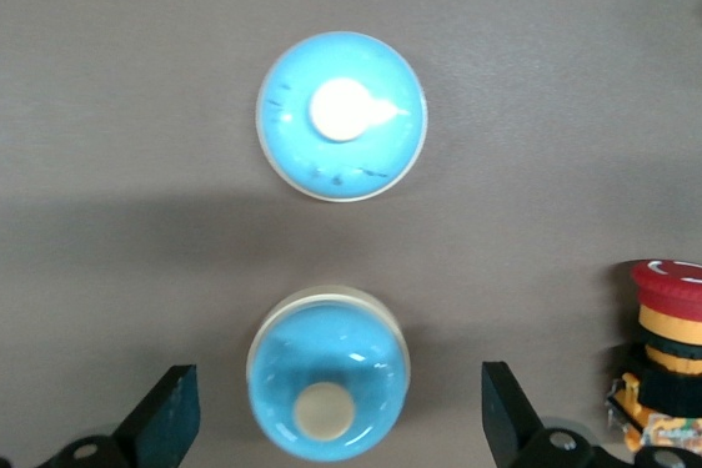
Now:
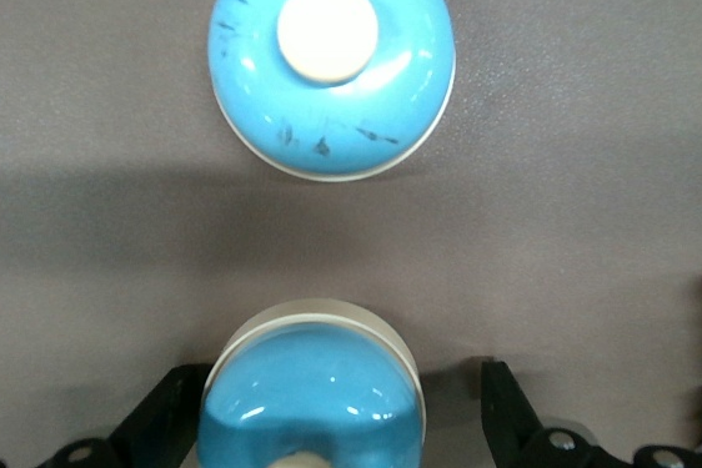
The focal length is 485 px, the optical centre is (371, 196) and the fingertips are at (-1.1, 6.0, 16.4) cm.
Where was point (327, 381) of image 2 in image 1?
[340, 338]
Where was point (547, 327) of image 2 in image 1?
[497, 305]
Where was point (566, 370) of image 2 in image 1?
[511, 336]
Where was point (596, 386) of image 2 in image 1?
[534, 348]
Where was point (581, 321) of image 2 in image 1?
[521, 300]
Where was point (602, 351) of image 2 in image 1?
[537, 322]
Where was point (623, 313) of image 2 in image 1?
[552, 295]
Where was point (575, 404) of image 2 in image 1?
[519, 362]
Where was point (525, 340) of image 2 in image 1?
[481, 314]
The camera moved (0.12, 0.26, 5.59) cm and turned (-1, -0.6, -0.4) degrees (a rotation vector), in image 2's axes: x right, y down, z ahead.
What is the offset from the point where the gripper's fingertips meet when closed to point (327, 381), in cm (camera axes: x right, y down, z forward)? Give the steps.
In image 1: (340, 338)
Lens distortion: small
With the camera's turn undone = (340, 338) rotated by (1, 0.6, 0.4) degrees = (344, 329)
Disparity in y = 329 - 381 = -52 px
Pixels from centre = 329 - 196 = 133 px
Depth = (focal length · move down - pixels from centre · move ahead) / disparity = (485 · 0.26 - 133 · 5.59) / (-52) = (126.1 - 743.47) / (-52) = -617.37 / (-52) = 11.9 cm
Right of the camera = (x - centre x) · depth / focal length = (327 - 371) · 11.9 / 485 = -1.1 cm
Down from the camera = (y - centre y) · depth / focal length = (381 - 196) · 11.9 / 485 = 4.5 cm
Offset = (right, down, depth) - fingertips = (-1.1, 4.5, 11.9) - (-1.1, 6.0, 16.4) = (0.0, -1.5, -4.5) cm
Would the fingertips close on that exact spot? no
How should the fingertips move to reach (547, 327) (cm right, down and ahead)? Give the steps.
In image 1: (497, 305)
Lens distortion: small
With the camera's turn undone = (497, 305) rotated by (1, 0.6, 0.4) degrees = (501, 297)
Disparity in x = 501 - 547 = -46 px
Pixels from centre = 501 - 371 = 130 px
Depth = (focal length · move right - pixels from centre · move ahead) / disparity = (485 · 0.12 - 130 · 5.59) / (-46) = (58.2 - 726.7) / (-46) = -668.5 / (-46) = 14.5 cm
Right of the camera = (x - centre x) · depth / focal length = (547 - 371) · 14.5 / 485 = 5.3 cm
Down from the camera = (y - centre y) · depth / focal length = (327 - 196) · 14.5 / 485 = 3.9 cm
Offset = (right, down, depth) - fingertips = (5.3, 3.9, 14.5) - (-1.1, 6.0, 16.4) = (6.4, -2.1, -1.9) cm
Would the fingertips close on that exact spot? no
